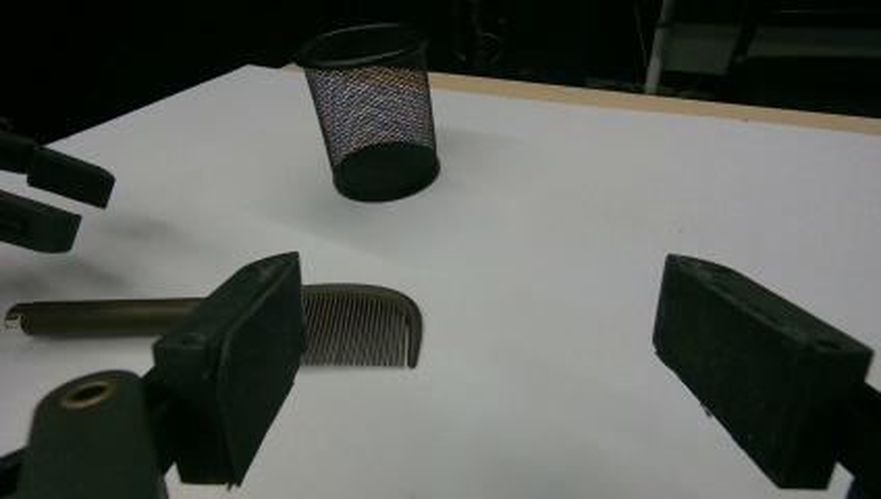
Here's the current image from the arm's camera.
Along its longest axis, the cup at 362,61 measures 0.125 metres.
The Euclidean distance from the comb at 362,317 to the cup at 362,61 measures 0.145 metres.
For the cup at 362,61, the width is 0.076 metres.
